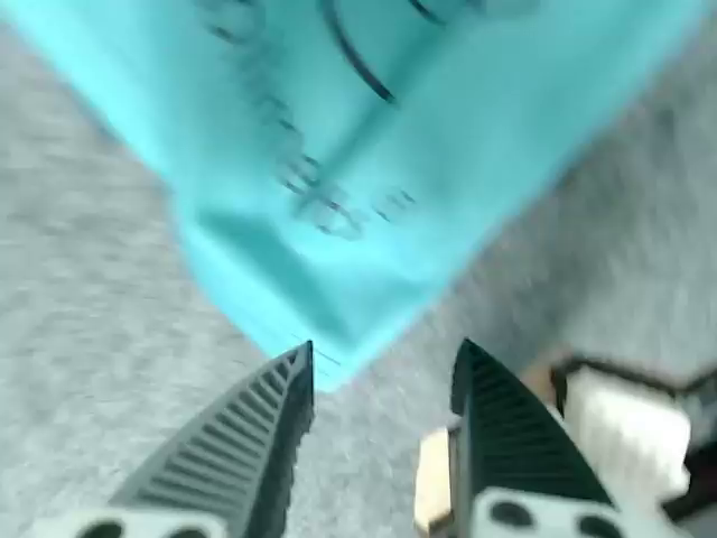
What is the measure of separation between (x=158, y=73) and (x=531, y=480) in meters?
0.150

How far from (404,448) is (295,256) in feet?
0.349

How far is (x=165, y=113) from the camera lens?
6.35 inches

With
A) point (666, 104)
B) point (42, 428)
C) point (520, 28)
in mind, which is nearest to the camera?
point (520, 28)

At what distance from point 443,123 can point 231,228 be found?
79 millimetres

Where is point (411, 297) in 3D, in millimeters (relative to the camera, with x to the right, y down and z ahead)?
(21, 10, 193)

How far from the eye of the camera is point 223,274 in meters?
0.180

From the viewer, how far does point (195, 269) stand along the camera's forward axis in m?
0.183

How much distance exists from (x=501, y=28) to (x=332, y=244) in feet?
0.287

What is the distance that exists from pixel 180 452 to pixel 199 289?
0.109m

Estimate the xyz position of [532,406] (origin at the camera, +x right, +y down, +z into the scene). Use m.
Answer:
(0.035, 0.027, 0.100)

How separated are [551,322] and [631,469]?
0.086m

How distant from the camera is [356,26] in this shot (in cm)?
15.3

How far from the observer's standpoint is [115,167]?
0.550 ft

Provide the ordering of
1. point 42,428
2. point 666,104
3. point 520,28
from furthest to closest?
point 42,428 > point 666,104 > point 520,28

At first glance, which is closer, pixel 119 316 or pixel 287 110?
pixel 287 110

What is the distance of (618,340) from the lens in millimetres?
220

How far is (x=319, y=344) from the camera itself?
0.196 meters

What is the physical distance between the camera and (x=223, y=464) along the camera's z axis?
85 millimetres

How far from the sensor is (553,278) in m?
0.202

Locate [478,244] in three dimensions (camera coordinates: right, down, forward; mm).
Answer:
(46, -10, 190)

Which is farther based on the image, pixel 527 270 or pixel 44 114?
pixel 527 270
